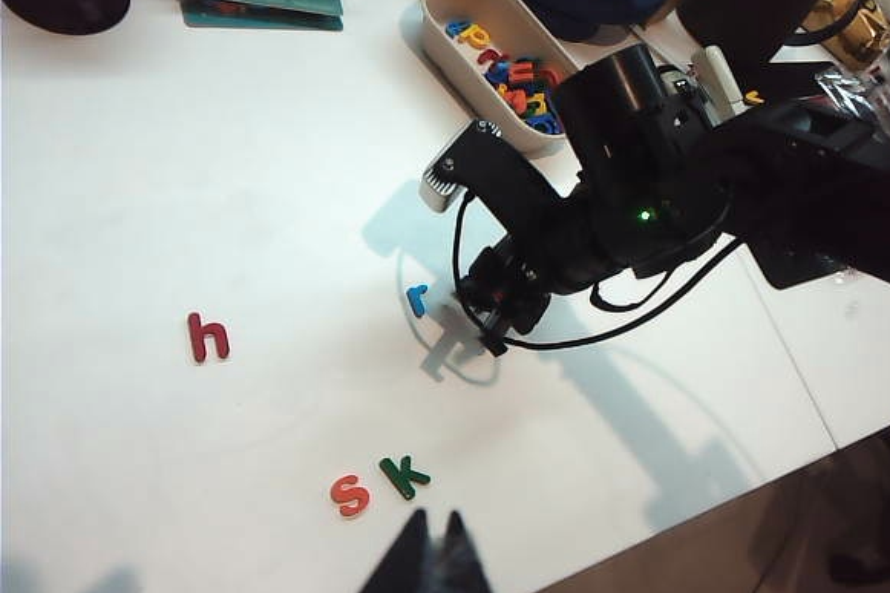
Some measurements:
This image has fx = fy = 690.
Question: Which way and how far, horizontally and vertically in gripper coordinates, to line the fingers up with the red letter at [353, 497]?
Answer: 3 inches left, then 10 inches down

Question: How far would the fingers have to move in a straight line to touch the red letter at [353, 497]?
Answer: Approx. 15 inches

